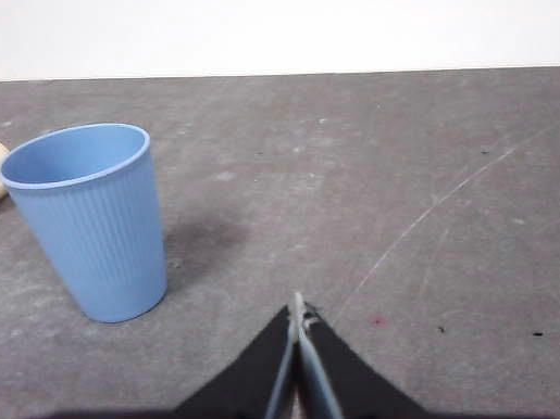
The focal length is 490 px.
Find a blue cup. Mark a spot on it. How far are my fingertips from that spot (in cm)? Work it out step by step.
Where the fingertips would meet: pixel (297, 317), depth: about 13.4 cm
Blue cup: pixel (79, 181), depth: about 23.3 cm
Forward = object depth - fingertip depth = 23.3 - 13.4 = 9.9 cm
Right of the fingertips: about -10.3 cm
Down from the fingertips: about -4.6 cm
Straight-line distance = sqrt(forward^2 + right^2 + down^2) = sqrt(9.9^2 + (-10.3)^2 + (-4.6)^2) = 15.0 cm
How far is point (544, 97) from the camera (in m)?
0.579
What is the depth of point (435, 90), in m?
0.627
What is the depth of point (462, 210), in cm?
39.0
